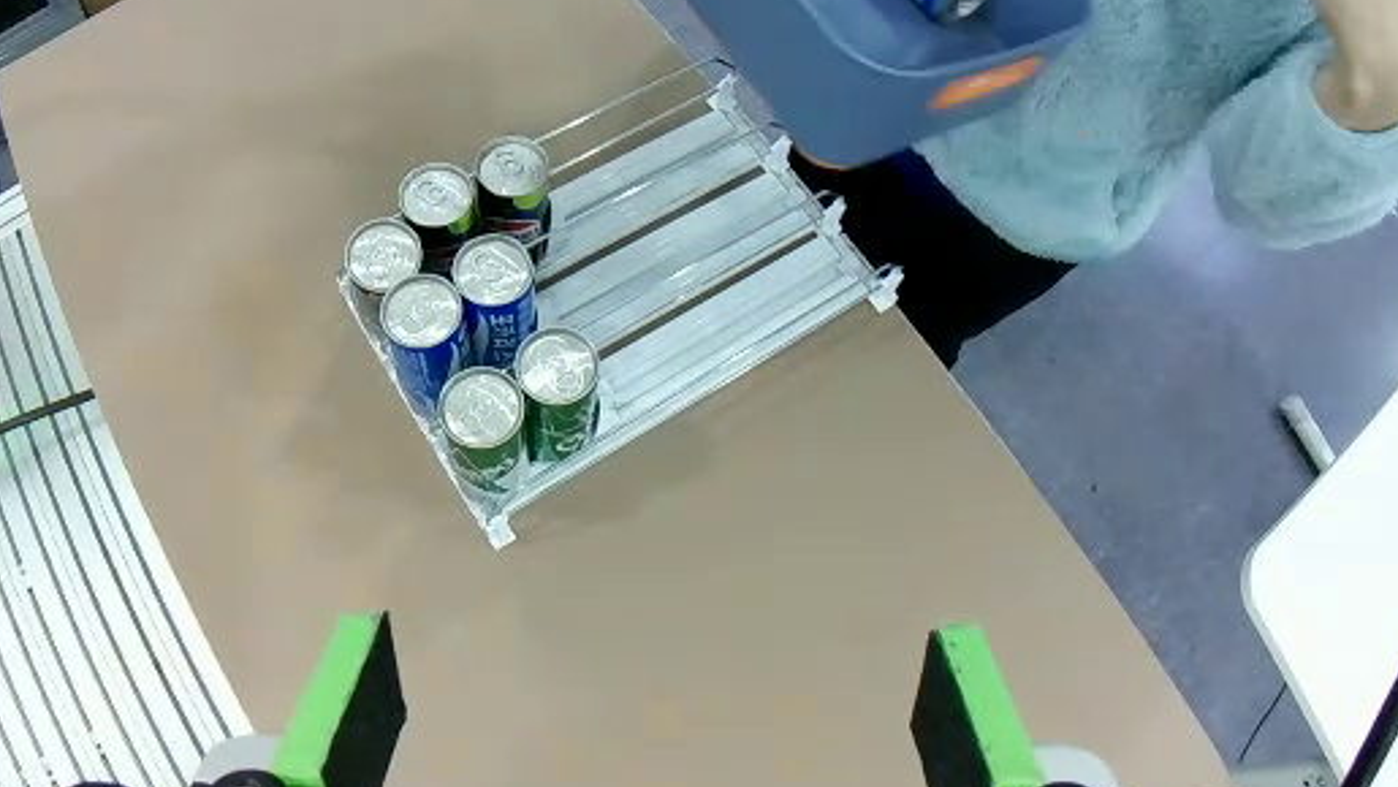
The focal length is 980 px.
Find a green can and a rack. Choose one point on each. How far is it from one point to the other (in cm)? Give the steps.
Green can: at (555, 359), depth: about 59.3 cm
Rack: at (693, 264), depth: about 78.0 cm
Offset in the image plane: about 12.2 cm
Depth offset = 78.0 - 59.3 = 18.7 cm
Straight-line distance = sqrt(offset in the image plane^2 + depth offset^2) = sqrt(12.2^2 + 18.7^2) = 22.3 cm
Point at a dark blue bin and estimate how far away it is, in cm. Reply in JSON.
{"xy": [864, 77], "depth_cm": 47.4}
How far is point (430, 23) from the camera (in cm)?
86.5
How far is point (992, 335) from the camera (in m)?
1.823
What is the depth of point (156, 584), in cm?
77.5
